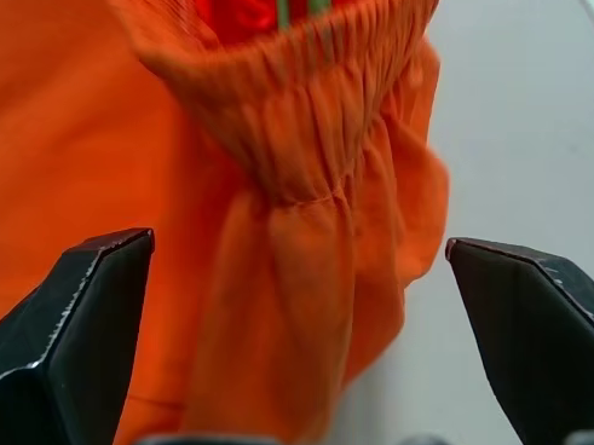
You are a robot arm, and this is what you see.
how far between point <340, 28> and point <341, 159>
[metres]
~0.024 m.
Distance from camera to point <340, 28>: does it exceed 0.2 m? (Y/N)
N.
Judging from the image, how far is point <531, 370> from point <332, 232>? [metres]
~0.043 m.
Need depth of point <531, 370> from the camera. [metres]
~0.079 m.
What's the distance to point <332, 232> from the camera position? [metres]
~0.100 m.
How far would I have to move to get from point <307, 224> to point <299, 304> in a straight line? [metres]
~0.019 m.
